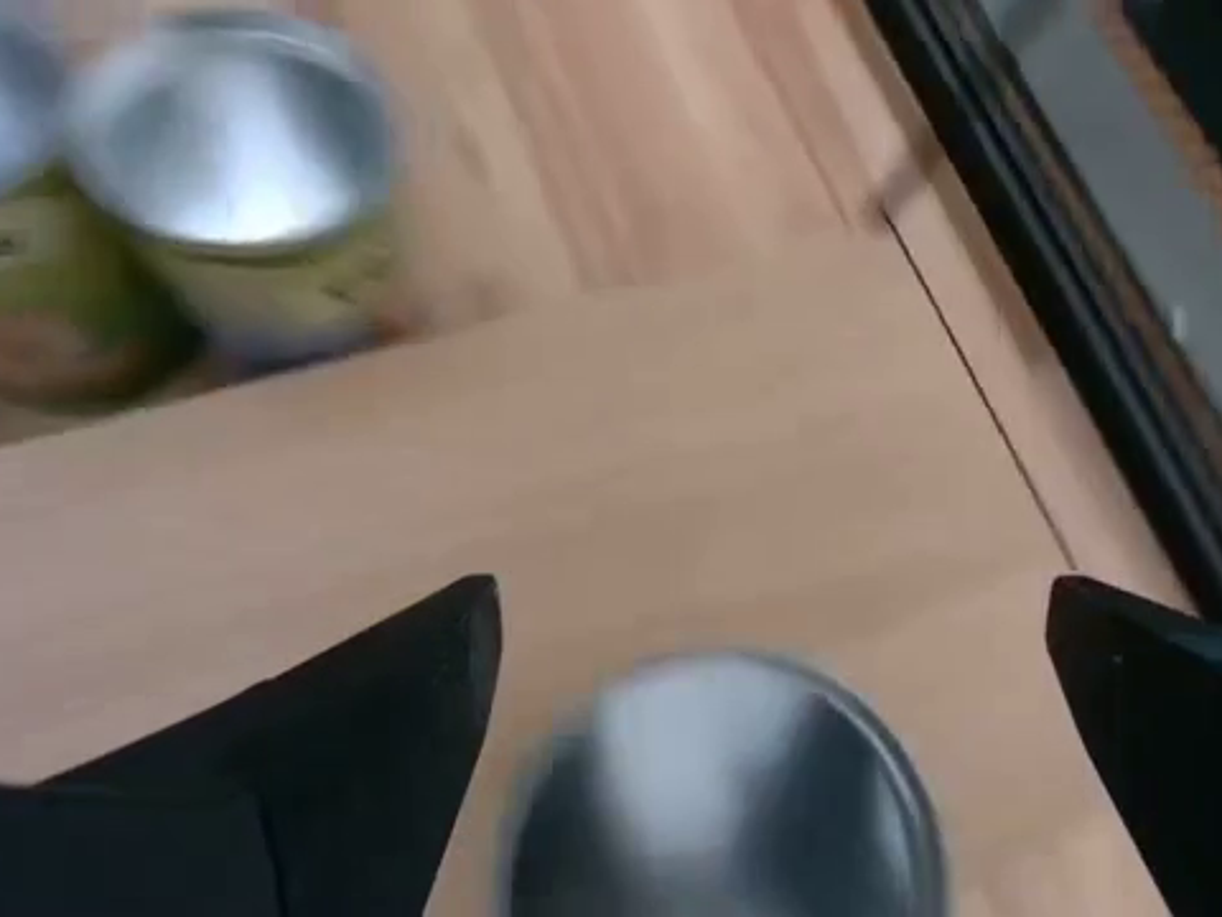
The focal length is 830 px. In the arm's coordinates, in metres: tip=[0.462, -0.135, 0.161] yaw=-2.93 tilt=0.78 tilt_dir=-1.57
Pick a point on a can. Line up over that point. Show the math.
Can: at (225, 118)
Spot straight below the gripper: (652, 703)
Offset right in the image ≈ -0.112 m
Offset up in the image ≈ 0.119 m
Image right, in the arm's axes = (cos(yaw), sin(yaw)) = (cos(-2.93), sin(-2.93)) = (-0.978, -0.210)
Image up, in the arm's axes = (-sin(yaw), cos(yaw)) = (0.210, -0.978)
Move = offset right × image right + offset up × image up = -0.112 × (-0.978, -0.210) + 0.119 × (0.210, -0.978) = (0.135, -0.093) m
Target = tip + move = (0.462, -0.135) + (0.135, -0.093) = (0.597, -0.228) m
Distance to move = √(0.135² + (-0.093)²) = 0.164 m
Lined up before the move (within 0.02 m)? 0.164 ≥ 0.02, so no
